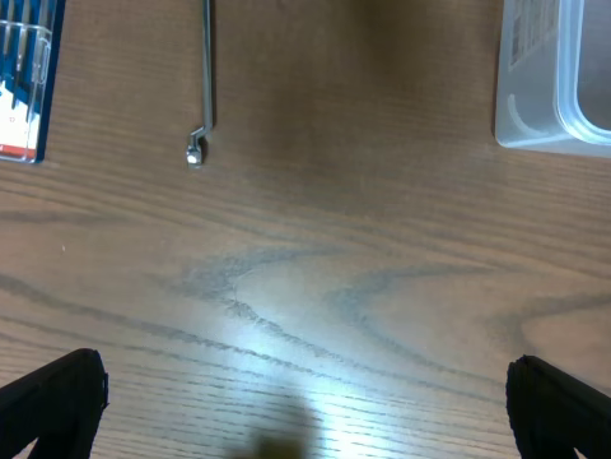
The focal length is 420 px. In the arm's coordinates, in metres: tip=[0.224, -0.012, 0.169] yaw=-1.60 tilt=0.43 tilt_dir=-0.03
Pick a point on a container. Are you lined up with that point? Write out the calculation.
Container: at (572, 119)
Where the gripper would land: (305, 274)
Error right in the image ≈ 0.114 m
Error up in the image ≈ 0.080 m
Image right, in the arm's axes = (cos(yaw), sin(yaw)) = (cos(-1.60), sin(-1.60)) = (-0.029, -1.000)
Image up, in the arm's axes = (-sin(yaw), cos(yaw)) = (1.000, -0.029)
Move = error right × image right + error up × image up = 0.114 × (-0.029, -1.000) + 0.080 × (1.000, -0.029) = (0.077, -0.116) m
Goal = tip + move = (0.224, -0.012) + (0.077, -0.116) = (0.301, -0.128) m
Length of the move = √(0.077² + (-0.116)²) = 0.139 m
Lined up (within 0.02 m)? 0.139 ≥ 0.02, so no
